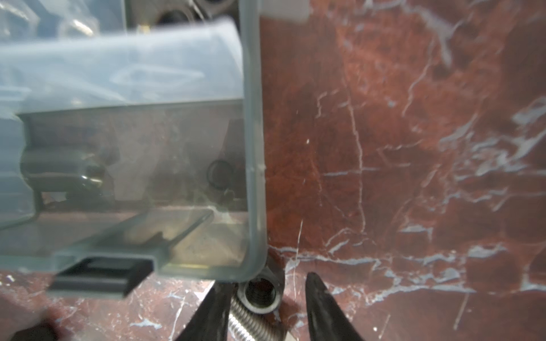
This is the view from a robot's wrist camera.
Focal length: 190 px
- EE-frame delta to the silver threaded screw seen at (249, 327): left by 0.3 inches; down by 1.2 inches; back by 0.2 inches
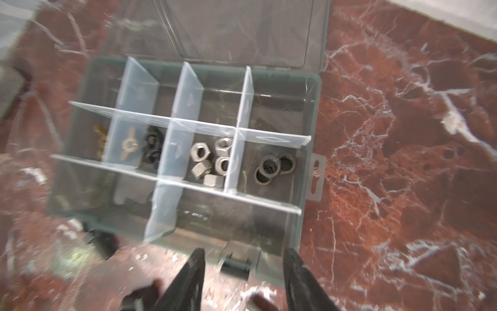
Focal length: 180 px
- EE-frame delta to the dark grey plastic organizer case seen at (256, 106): right by 0.9 inches; up by 1.5 inches; forward by 6.9 inches
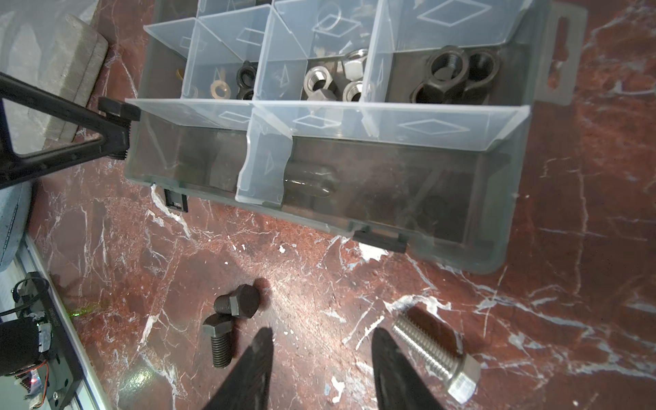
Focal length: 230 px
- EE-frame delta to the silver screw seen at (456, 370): right by 3.1 inches; down by 2.0 inches; forward by 0.6 inches
